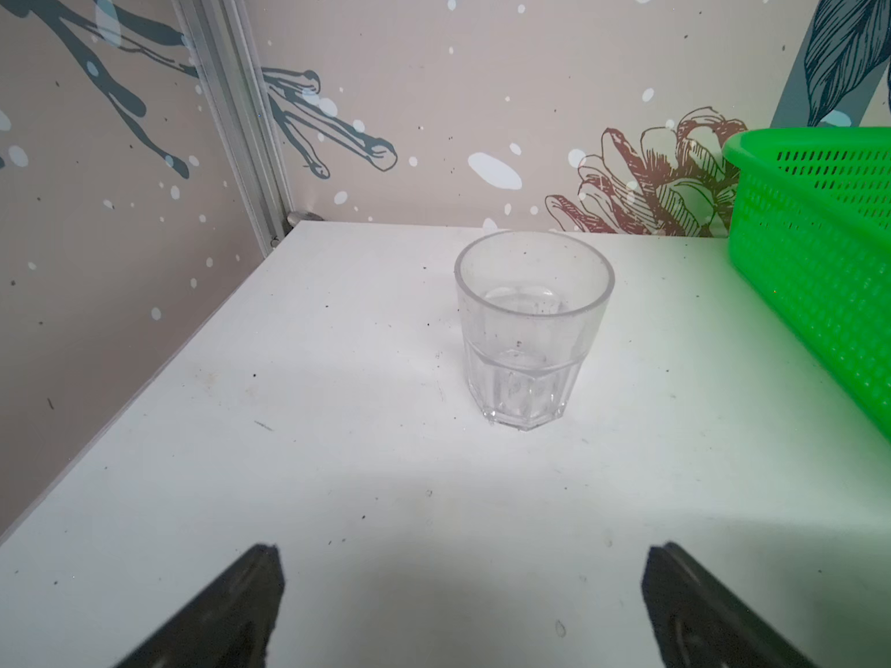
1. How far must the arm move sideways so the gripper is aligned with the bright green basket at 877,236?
Should be 21.8 cm right.
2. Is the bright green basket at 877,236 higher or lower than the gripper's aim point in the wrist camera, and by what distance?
Go 4.0 cm up.
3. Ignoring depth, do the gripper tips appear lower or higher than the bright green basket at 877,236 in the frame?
The gripper tips are lower in the frame.
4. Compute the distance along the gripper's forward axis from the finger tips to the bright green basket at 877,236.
The bright green basket at 877,236: 14.3 cm.
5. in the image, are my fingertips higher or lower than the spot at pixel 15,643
In the image, the fingertips appear higher than the spot at pixel 15,643.
